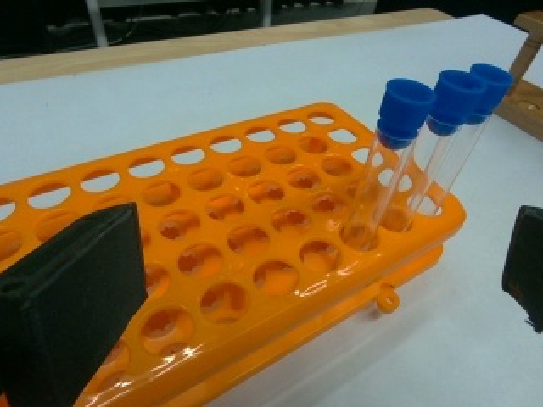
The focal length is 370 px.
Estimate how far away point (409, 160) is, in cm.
13.6
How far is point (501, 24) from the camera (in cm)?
57.0
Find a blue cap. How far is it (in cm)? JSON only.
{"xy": [409, 97], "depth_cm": 12.0}
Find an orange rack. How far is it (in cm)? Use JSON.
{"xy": [240, 189], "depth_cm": 18.2}
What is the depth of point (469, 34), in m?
0.52
